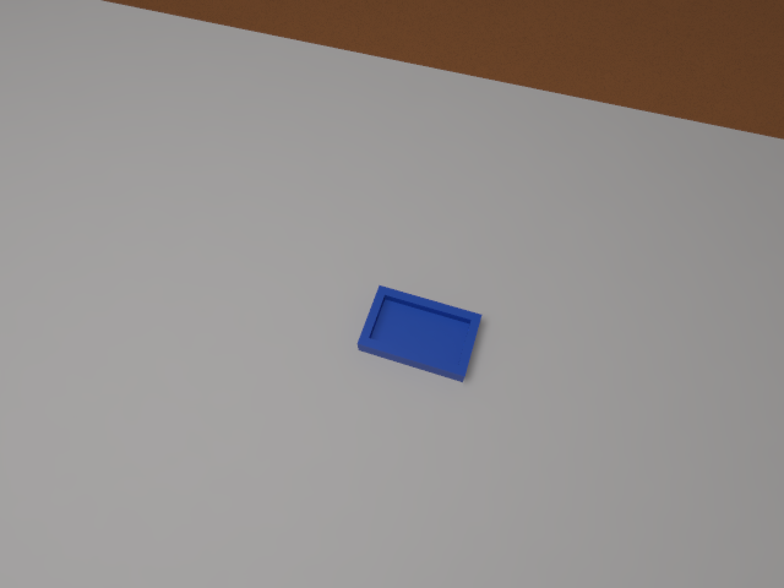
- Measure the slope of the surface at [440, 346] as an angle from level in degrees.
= 0
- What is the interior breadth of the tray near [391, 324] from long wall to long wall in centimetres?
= 4
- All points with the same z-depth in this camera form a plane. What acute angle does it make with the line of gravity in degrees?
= 64
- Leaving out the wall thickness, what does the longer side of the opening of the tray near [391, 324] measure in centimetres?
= 7
